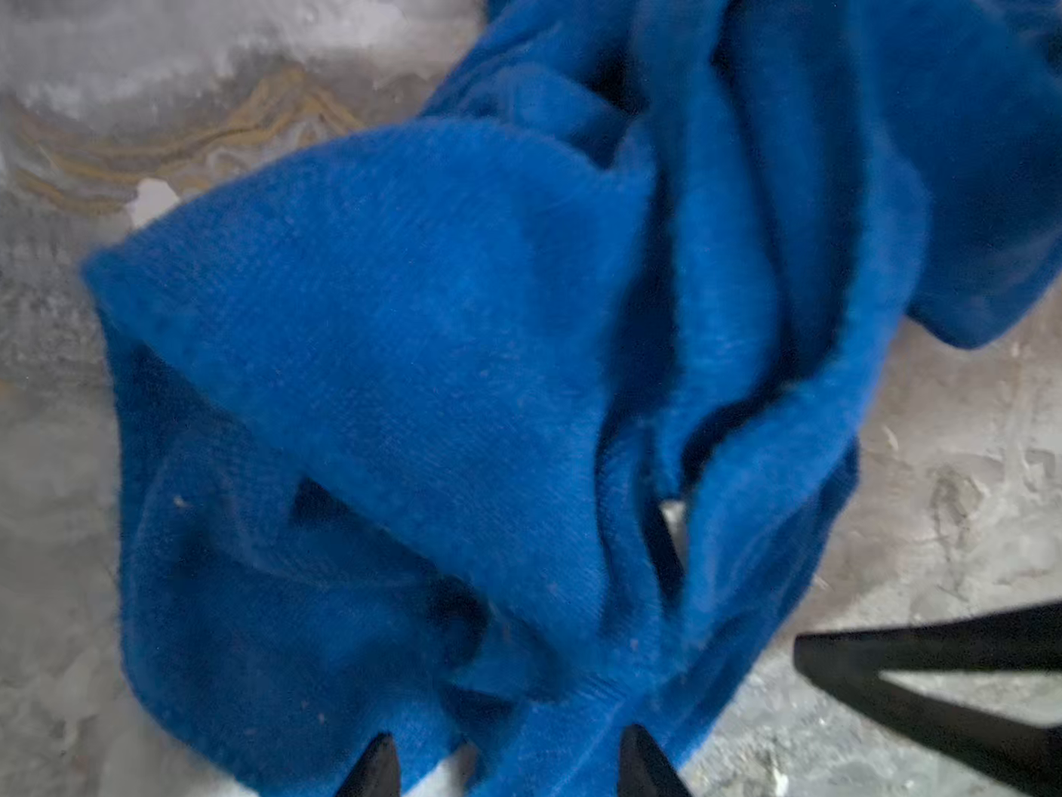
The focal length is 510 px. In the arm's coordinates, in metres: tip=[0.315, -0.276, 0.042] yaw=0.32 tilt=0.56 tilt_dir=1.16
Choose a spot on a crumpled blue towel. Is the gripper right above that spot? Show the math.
Crumpled blue towel: at (464, 353)
Where the gripper would land: (469, 706)
Offset right in the picture ≈ -0.010 m
Offset up in the picture ≈ 0.069 m
Picture right, in the arm's axes = (cos(yaw), sin(yaw)) = (cos(0.32), sin(0.32)) = (0.949, 0.315)
Picture up, in the arm's axes = (-sin(yaw), cos(yaw)) = (-0.315, 0.949)
Move = offset right × picture right + offset up × picture up = -0.010 × (0.949, 0.315) + 0.069 × (-0.315, 0.949) = (-0.031, 0.062) m
Goal = tip + move = (0.315, -0.276) + (-0.031, 0.062) = (0.284, -0.214) m
Length of the move = √((-0.031)² + 0.062²) = 0.069 m
Lined up (within 0.02 m)? 0.069 ≥ 0.02, so no
